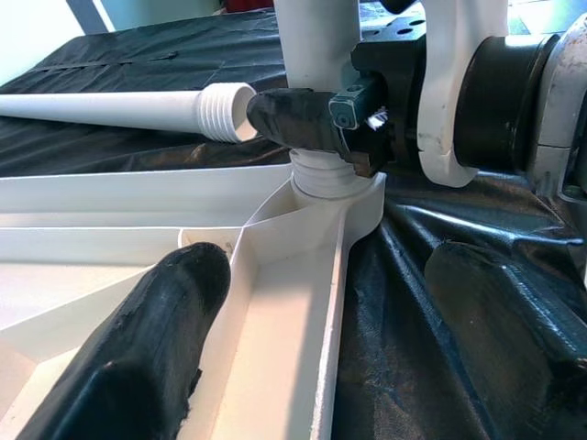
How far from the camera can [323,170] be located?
192 millimetres

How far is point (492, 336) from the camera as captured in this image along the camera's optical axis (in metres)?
0.07

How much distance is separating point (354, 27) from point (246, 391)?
0.539 feet

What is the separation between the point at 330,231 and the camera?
0.21 m

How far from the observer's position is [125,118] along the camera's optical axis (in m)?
0.36

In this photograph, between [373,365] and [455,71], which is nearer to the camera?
[455,71]

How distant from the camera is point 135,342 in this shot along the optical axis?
0.199 feet

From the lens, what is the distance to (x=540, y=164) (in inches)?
4.70

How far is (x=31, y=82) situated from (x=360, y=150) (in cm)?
57.8

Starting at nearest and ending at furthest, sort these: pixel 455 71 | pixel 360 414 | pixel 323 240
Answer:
pixel 455 71, pixel 360 414, pixel 323 240

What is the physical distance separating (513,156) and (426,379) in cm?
10.0

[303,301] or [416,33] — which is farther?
[303,301]

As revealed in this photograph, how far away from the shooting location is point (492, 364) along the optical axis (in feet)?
0.24

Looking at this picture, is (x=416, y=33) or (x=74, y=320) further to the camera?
(x=74, y=320)

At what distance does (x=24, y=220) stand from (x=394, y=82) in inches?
11.26

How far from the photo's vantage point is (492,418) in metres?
0.07

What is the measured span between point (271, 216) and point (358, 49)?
0.10 metres

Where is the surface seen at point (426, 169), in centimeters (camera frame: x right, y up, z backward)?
(4.9, 1.9, -14.2)

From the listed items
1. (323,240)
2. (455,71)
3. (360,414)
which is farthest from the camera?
(323,240)

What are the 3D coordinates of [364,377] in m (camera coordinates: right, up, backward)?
(0.031, -0.071, -0.168)

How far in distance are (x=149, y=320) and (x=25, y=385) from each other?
17.0cm

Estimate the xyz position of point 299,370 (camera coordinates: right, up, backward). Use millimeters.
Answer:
(1, -67, -166)

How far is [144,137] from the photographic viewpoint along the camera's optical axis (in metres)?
0.34
